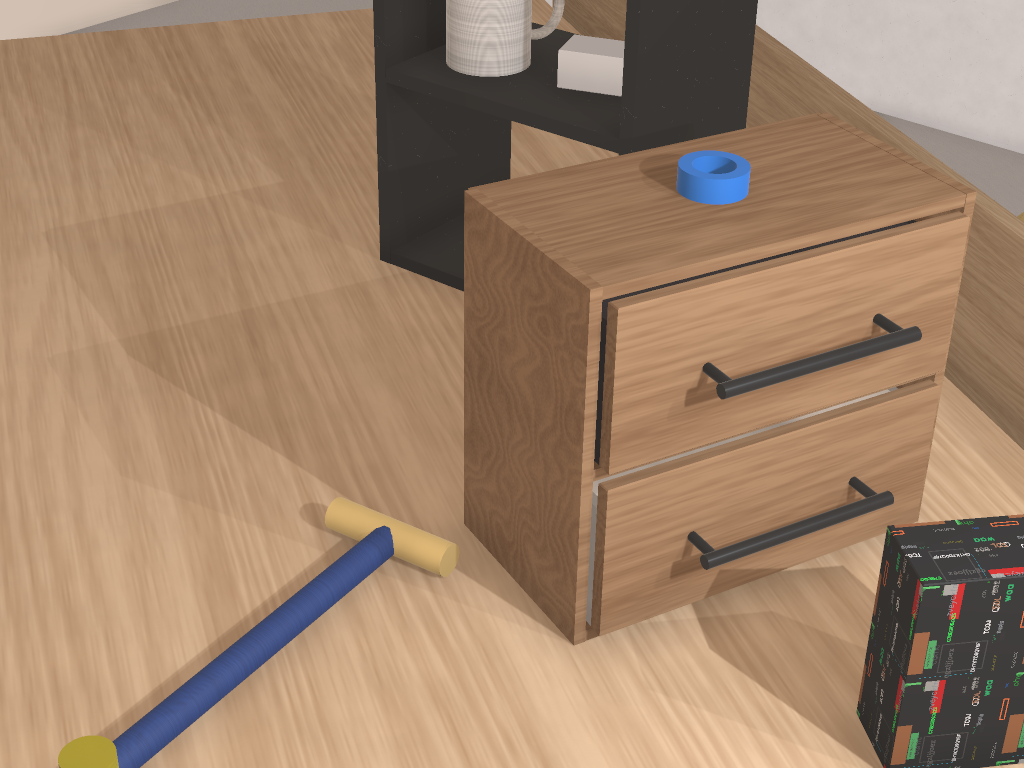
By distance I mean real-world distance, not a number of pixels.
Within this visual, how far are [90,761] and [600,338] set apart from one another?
418mm

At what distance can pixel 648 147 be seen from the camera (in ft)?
4.796

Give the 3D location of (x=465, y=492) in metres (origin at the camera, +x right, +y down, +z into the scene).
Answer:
(-0.037, 0.085, 1.287)

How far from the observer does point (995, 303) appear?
1.469 metres

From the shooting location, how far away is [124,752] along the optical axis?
3.435ft

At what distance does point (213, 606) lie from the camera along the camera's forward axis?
1212 millimetres

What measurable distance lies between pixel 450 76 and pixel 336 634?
61.6 centimetres

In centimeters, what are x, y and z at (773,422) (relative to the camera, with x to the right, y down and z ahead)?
(18.5, 2.7, 115.8)

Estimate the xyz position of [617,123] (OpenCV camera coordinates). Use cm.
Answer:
(9.5, -23.5, 147.5)

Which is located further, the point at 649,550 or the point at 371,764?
the point at 649,550

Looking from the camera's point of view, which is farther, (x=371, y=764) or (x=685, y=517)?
(x=685, y=517)

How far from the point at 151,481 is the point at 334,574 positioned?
22.8 cm

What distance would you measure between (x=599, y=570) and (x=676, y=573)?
0.068m

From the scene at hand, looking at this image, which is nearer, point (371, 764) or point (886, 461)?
point (371, 764)

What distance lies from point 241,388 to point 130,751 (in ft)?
1.598

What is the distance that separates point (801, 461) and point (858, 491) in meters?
0.062

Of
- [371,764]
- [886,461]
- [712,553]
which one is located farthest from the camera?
[886,461]

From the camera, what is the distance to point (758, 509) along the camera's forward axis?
1.194m

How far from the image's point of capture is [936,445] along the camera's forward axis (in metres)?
1.416

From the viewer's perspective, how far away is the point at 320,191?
184.6 cm

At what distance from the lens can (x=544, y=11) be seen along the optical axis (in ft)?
7.877

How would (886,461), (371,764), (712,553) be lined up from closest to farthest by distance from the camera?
(371,764), (712,553), (886,461)

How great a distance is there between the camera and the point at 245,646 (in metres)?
1.135
